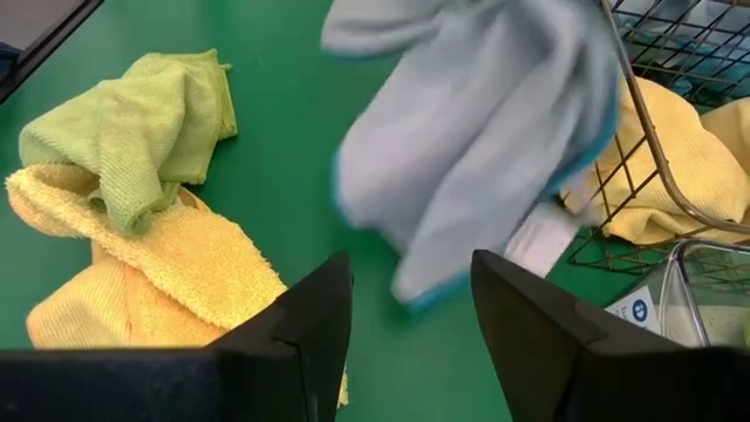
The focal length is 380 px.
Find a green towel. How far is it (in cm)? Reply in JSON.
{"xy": [138, 129], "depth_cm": 22.4}
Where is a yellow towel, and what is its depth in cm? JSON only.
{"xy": [176, 285], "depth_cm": 21.8}
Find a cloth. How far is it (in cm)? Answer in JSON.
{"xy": [485, 122], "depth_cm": 22.3}
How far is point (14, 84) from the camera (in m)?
0.319
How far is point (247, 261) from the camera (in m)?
0.254
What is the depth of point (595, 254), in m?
0.311
